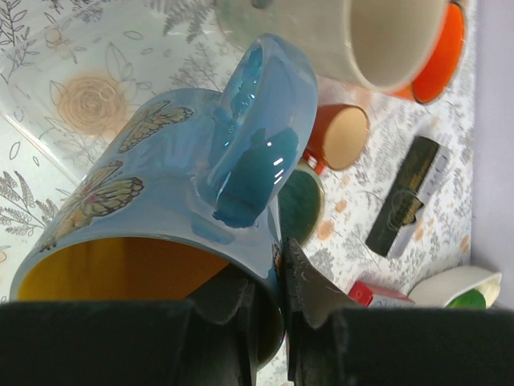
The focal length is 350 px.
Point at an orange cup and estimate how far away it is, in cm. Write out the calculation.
Location: (339, 136)
Opposite edges: (329, 166), (348, 104)
Apparent size = sqrt((348 - 329)^2 + (166 - 104)^2) = 65 px
Real size ≈ 6.0 cm
Depth = focal length * real size / apparent size = 350 * 6.0 / 65 = 32.3 cm
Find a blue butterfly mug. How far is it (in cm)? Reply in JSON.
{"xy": [167, 216], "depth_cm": 9.4}
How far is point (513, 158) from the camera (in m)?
0.612
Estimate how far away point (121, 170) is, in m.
0.110
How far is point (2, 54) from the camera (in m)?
0.204
